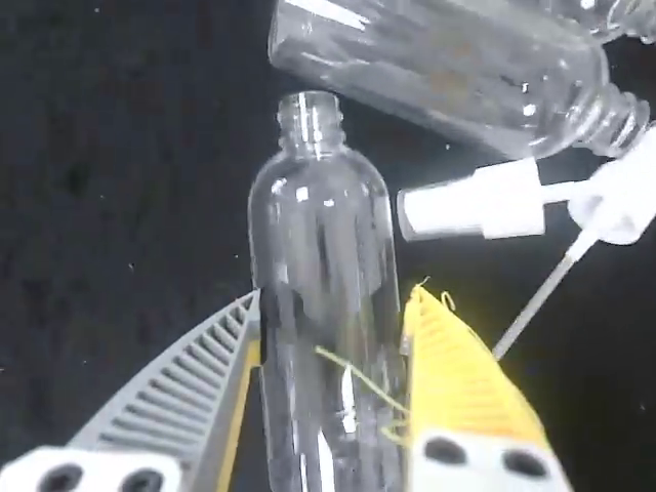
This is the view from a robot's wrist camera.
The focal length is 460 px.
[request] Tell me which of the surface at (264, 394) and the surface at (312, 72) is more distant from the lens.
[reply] The surface at (312, 72).
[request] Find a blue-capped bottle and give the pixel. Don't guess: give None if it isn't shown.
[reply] None
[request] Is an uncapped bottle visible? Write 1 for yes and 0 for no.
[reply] 1
